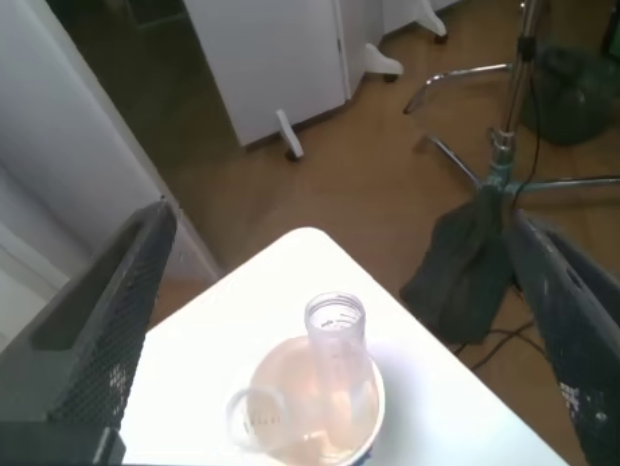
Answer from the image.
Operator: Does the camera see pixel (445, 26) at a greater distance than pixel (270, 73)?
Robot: yep
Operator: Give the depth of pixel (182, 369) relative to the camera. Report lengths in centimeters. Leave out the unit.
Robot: 34.6
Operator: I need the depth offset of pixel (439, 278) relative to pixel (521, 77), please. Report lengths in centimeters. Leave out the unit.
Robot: 24.9
